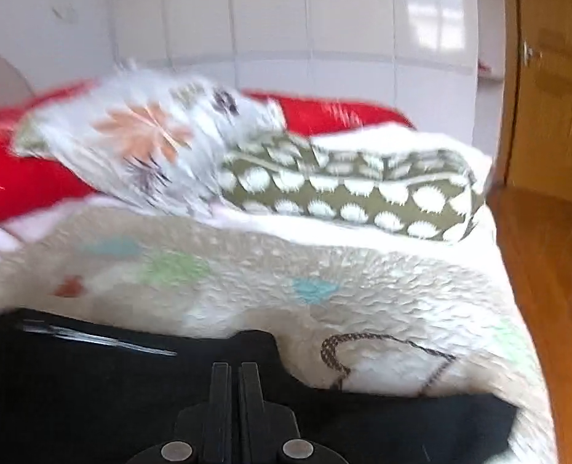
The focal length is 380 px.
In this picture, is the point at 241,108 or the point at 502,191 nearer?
the point at 241,108

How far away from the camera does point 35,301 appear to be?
0.39 meters

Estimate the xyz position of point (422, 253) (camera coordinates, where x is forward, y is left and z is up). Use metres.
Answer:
(0.485, -0.184, -0.025)

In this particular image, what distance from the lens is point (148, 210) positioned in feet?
2.02

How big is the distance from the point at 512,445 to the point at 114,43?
8.676 feet

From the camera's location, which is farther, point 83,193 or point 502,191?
point 502,191

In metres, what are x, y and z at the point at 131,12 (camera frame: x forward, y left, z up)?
(1.958, 0.892, 1.421)

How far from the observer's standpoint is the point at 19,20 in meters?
1.36

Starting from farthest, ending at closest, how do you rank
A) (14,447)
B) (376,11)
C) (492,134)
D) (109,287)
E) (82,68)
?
1. (492,134)
2. (82,68)
3. (376,11)
4. (109,287)
5. (14,447)

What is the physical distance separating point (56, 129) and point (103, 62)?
1.83 metres

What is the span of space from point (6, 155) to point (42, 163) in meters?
0.09

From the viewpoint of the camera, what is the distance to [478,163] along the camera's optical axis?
988 millimetres

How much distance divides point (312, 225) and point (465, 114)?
5.316ft

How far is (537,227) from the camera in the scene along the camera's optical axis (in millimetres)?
1801

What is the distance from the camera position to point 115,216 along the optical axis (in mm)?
604

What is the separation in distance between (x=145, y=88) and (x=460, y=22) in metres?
1.62

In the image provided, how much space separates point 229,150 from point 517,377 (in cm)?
50.2

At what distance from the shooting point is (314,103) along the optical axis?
1020 mm

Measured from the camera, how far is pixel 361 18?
1678 mm

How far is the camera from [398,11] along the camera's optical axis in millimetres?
1610

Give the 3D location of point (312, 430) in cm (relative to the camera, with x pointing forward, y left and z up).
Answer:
(22.7, -2.2, -13.0)

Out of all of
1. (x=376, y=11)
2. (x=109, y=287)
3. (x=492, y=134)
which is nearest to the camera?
(x=109, y=287)

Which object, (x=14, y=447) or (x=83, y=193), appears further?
(x=83, y=193)
